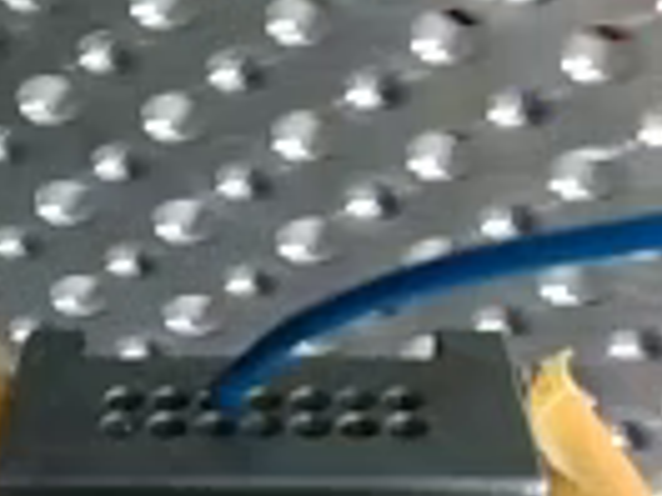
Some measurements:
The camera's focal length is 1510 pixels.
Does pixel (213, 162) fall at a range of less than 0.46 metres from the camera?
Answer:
yes
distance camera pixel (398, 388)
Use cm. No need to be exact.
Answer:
12 centimetres, roughly.
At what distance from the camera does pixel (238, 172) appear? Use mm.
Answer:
It's 226 millimetres away.
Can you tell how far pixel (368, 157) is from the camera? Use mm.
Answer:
220 millimetres.
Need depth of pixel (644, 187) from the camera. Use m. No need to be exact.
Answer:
Approximately 0.21 metres.
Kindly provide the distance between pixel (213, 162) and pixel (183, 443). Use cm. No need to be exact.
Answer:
Looks like 12 centimetres.
